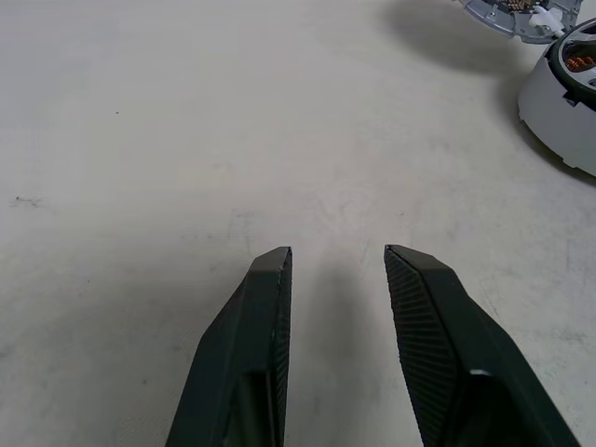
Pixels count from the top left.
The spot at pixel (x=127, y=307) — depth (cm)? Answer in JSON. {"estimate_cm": 11.4}
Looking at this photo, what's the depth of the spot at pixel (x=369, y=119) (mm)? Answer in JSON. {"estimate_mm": 170}
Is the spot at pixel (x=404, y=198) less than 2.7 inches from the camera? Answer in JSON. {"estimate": false}
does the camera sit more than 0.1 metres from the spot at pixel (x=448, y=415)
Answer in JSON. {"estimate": false}
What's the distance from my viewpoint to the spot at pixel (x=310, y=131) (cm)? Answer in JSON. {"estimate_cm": 16.2}
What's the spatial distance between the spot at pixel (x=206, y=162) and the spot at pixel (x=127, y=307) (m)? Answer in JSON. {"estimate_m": 0.063}
